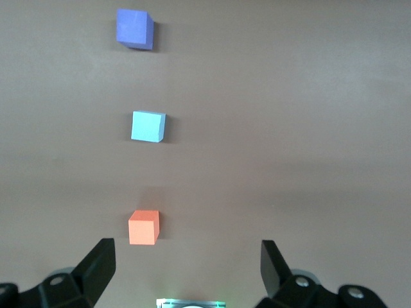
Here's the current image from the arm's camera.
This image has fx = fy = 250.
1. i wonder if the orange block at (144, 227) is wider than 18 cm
No
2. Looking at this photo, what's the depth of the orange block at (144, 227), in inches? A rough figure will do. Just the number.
23
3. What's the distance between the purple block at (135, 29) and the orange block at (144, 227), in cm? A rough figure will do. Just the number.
43
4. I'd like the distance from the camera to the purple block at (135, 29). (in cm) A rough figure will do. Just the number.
49
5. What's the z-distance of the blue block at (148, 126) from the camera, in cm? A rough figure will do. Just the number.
53
